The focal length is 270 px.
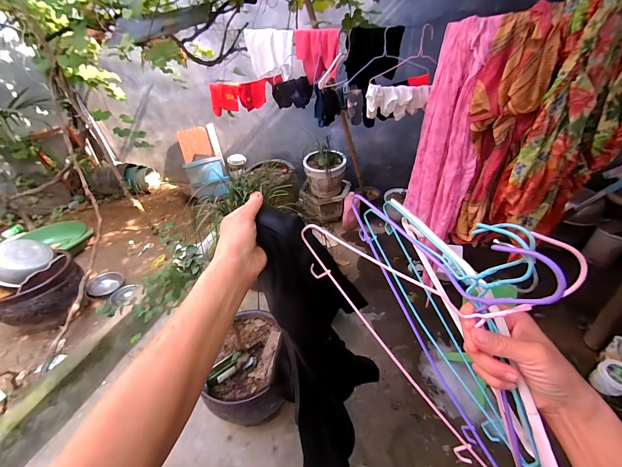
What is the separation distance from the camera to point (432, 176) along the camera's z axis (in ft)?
3.84

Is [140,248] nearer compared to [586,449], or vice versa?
[586,449]

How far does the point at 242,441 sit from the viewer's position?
1.25 m

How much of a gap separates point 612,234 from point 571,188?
1228 millimetres

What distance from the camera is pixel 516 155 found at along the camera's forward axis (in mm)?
977

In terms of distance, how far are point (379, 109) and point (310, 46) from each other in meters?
0.42

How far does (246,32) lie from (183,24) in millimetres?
503

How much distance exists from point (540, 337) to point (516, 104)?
86.9 centimetres

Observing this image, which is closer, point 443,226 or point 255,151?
point 443,226

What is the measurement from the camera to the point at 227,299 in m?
0.30

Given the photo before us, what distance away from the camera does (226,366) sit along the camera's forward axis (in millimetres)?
1169

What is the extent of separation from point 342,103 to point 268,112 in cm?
151.5

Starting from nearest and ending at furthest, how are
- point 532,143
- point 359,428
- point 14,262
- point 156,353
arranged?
point 156,353 → point 532,143 → point 359,428 → point 14,262

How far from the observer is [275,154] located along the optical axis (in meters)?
2.67

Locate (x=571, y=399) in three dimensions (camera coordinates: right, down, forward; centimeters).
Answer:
(25.5, 16.2, 26.8)

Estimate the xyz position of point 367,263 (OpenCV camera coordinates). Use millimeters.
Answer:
(387, 208, 1892)

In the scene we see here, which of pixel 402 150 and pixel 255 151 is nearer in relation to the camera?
pixel 402 150

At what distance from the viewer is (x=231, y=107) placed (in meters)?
1.43

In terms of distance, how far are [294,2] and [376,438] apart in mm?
2208

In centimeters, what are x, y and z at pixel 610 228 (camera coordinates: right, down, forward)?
(191.5, -3.2, 175.2)

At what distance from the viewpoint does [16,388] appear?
1357 millimetres

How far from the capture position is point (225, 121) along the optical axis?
99.38 inches

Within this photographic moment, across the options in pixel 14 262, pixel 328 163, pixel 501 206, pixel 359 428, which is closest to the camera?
pixel 501 206
